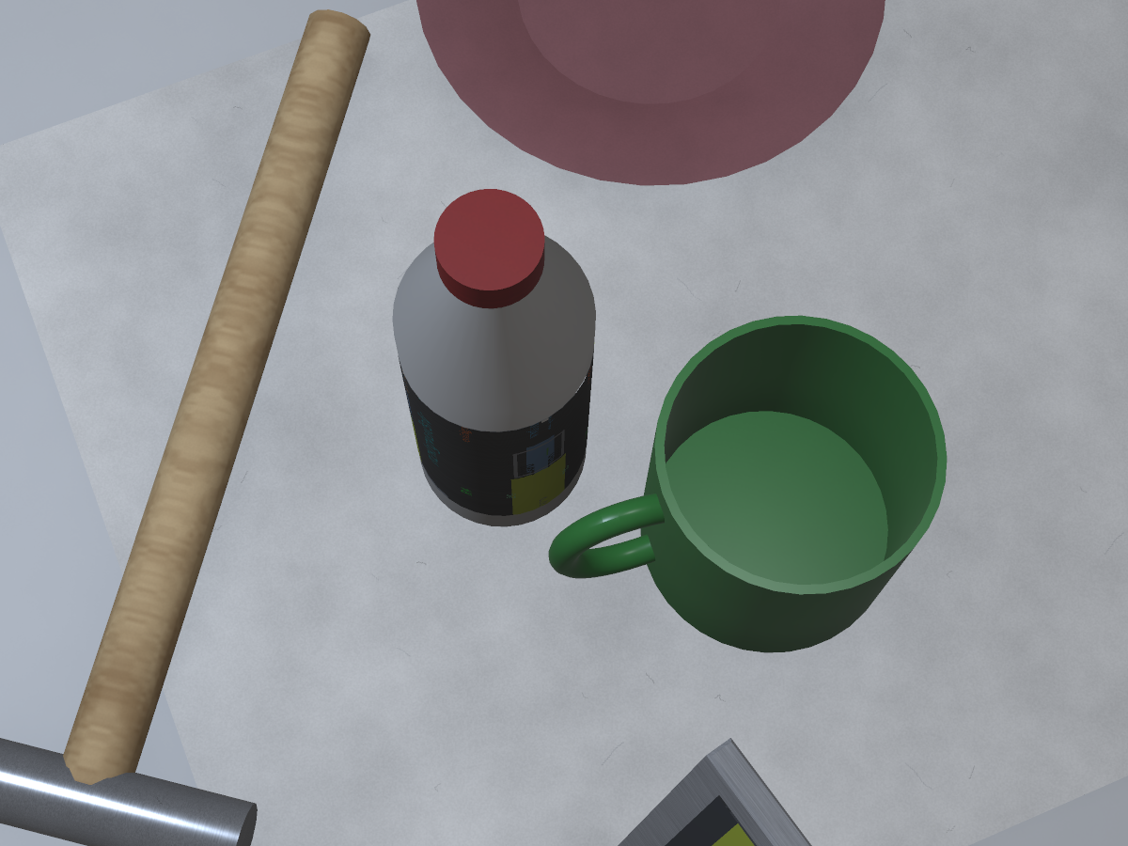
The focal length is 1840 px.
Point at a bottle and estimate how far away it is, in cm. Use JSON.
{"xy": [496, 360], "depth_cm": 52.6}
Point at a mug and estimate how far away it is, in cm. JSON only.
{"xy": [776, 485], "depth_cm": 66.5}
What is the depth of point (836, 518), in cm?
66.1
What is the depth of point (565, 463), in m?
0.623
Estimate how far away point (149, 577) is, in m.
0.629
